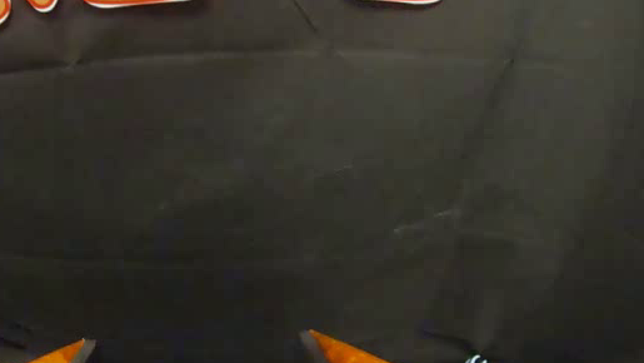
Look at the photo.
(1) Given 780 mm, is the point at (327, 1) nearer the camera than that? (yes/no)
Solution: yes
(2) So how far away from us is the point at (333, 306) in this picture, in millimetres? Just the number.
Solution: 814
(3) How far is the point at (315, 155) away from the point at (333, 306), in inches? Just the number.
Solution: 15.5
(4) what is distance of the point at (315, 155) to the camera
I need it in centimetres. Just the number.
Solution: 60.8
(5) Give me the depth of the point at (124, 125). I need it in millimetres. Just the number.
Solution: 515
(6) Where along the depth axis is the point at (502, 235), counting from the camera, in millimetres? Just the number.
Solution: 787
